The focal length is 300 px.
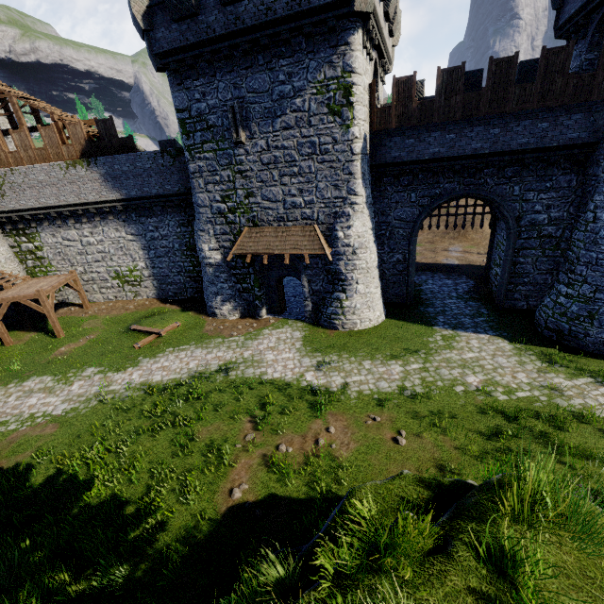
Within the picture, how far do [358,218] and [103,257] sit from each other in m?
19.0

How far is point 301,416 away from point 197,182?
46.0 feet

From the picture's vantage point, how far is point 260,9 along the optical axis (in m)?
12.6

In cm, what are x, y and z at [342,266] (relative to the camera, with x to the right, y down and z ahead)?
(213, -188, 1606)

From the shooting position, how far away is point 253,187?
645 inches

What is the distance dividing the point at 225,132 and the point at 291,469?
51.7 feet

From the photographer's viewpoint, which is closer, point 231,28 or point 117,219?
point 231,28

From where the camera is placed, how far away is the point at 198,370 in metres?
15.0

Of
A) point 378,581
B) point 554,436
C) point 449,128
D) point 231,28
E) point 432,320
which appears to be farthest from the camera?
point 432,320

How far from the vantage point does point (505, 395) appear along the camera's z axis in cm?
1148

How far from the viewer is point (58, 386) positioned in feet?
48.8

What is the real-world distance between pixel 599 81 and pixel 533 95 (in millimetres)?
2209

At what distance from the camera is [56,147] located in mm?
19656

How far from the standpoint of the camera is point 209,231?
1844 centimetres

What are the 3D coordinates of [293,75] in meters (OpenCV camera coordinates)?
(-0.36, -10.20, 13.57)

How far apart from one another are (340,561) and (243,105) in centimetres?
1731

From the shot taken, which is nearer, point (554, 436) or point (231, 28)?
point (554, 436)

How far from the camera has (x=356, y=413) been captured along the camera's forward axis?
11383mm

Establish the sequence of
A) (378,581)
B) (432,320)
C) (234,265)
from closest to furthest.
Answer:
(378,581) → (432,320) → (234,265)

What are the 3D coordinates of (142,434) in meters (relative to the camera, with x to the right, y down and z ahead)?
(-6.08, 5.04, 11.48)

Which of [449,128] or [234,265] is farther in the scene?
[234,265]

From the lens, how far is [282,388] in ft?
43.1

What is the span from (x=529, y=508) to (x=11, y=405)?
19.2m
